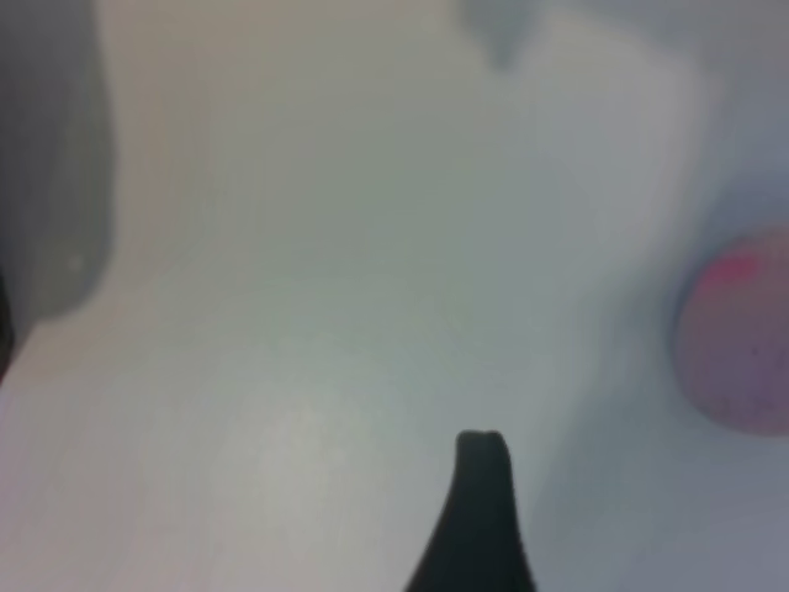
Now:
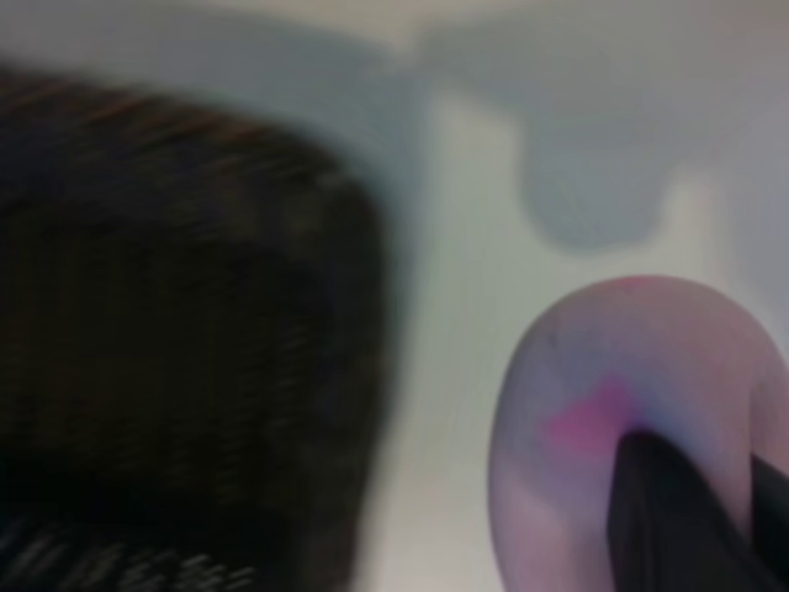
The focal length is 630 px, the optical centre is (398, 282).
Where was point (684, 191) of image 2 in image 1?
[677, 157]
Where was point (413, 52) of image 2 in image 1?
out of view
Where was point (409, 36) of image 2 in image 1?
out of view
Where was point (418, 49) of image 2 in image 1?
out of view
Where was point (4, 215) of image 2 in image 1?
out of view
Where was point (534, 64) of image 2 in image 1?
out of view
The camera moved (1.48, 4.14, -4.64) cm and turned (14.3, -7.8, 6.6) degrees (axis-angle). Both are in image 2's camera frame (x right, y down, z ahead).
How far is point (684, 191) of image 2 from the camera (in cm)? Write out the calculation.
Same point in image 1: (677, 157)
Lens distortion: small
Corrected for the turn = (677, 157) rotated by (-14.3, 7.8, -6.6) degrees = (770, 275)
Shift in x = 770 - 684 = 86 px
Pixels from centre = 770 - 398 = 372 px
Depth = (focal length * move right - pixels from centre * move ahead) / shift = (630 * 1.48 - 372 * (-4.64)) / 86 = (932.4 - (-1726.08)) / 86 = 2658.48 / 86 = 30.9 cm
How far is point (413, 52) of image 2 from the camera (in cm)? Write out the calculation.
Same point in image 1: out of view, so can't triangulate
Depth ≈ 32.5 cm
